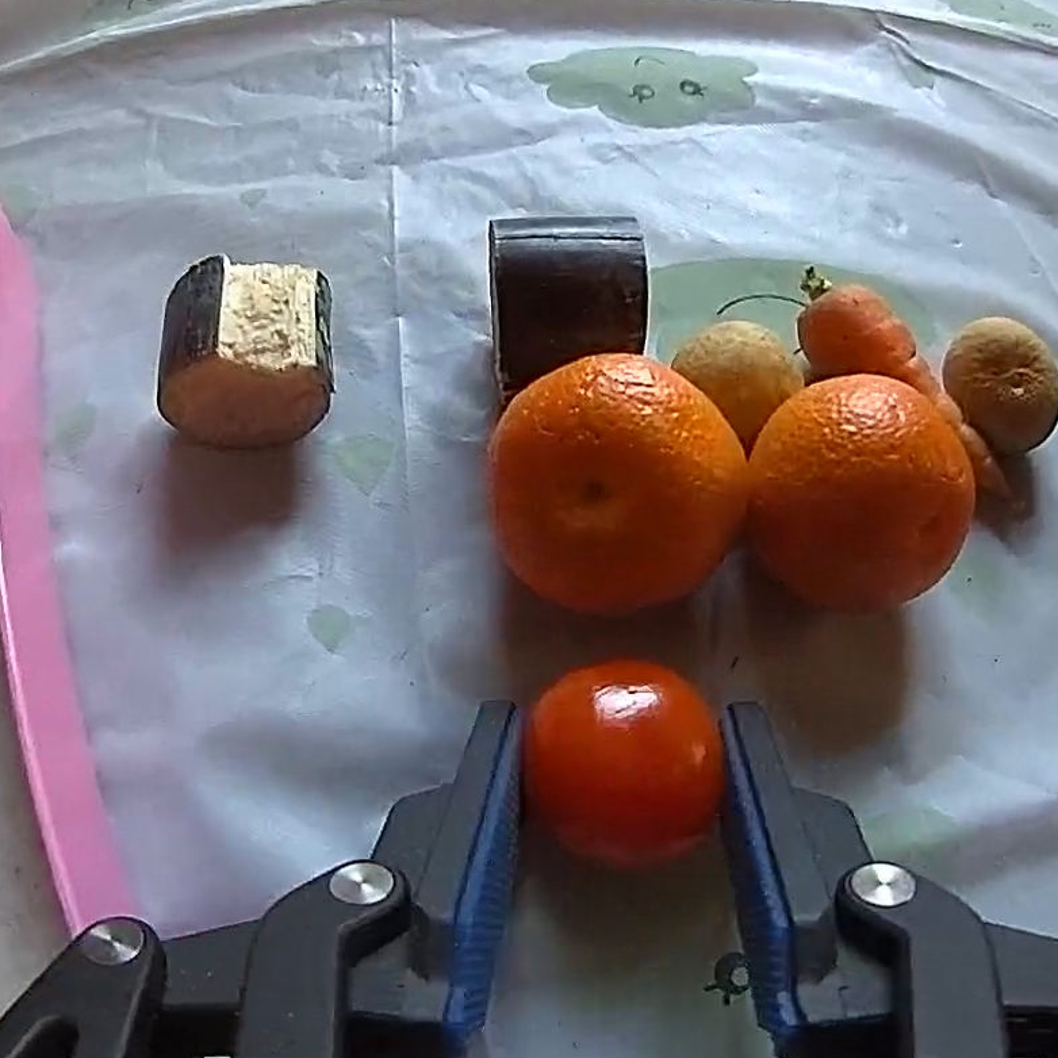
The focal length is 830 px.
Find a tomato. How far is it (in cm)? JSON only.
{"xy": [624, 763], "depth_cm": 10.6}
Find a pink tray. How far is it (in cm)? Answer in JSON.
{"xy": [22, 426], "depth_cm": 12.9}
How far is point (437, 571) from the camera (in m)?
0.140
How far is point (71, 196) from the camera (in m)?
0.180
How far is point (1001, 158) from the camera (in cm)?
22.5
